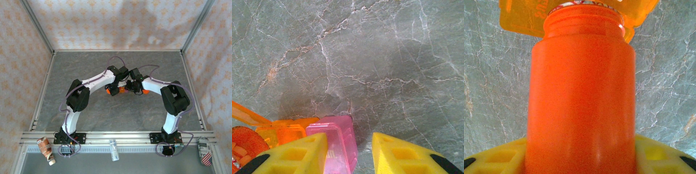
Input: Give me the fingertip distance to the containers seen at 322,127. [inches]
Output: Close to 0.8 in.
